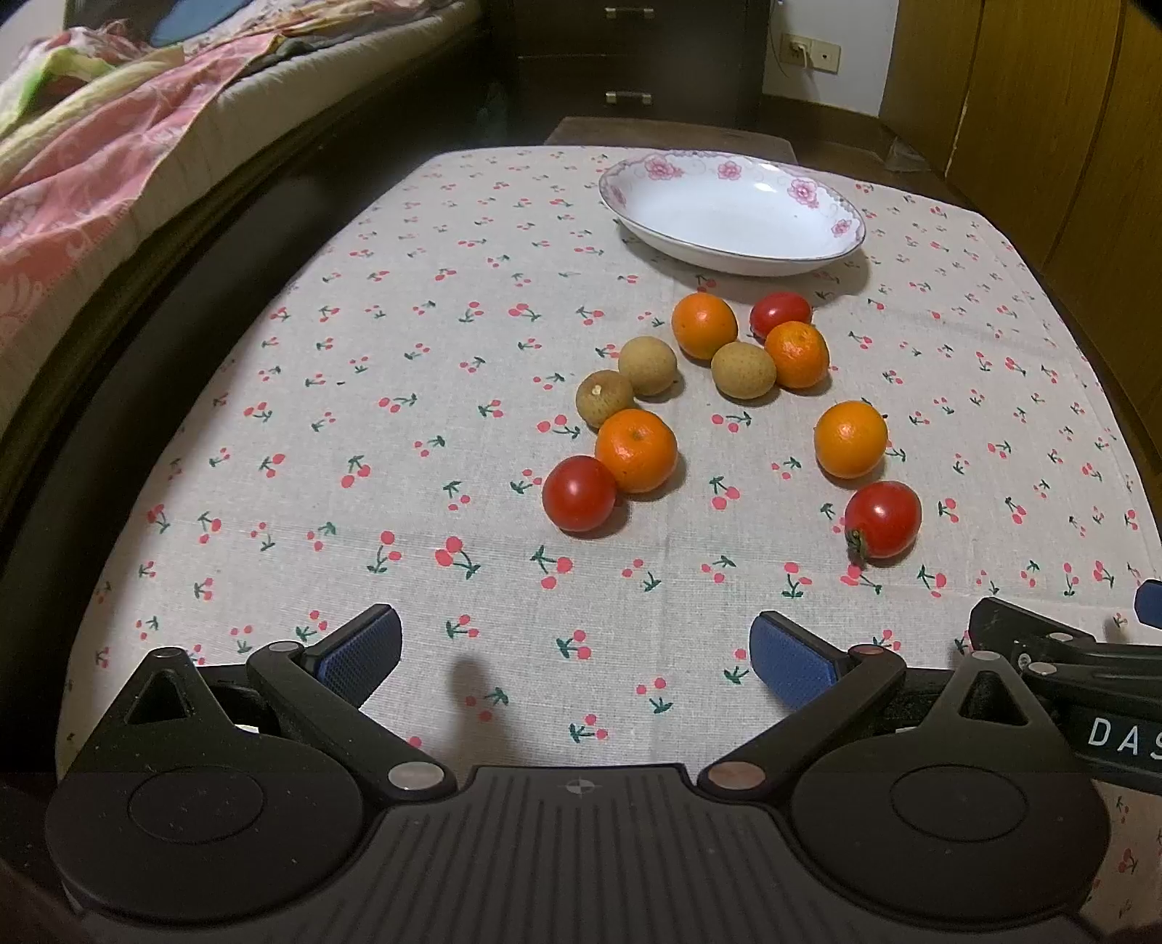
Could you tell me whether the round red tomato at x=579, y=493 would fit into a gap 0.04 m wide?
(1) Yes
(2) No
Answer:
1
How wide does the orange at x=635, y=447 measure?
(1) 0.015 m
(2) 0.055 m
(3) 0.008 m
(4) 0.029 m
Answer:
4
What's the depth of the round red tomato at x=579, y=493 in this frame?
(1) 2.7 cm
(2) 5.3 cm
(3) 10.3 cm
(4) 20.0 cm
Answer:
4
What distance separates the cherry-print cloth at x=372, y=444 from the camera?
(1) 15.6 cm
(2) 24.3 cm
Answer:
2
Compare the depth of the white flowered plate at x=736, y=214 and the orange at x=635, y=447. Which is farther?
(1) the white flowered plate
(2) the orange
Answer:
1
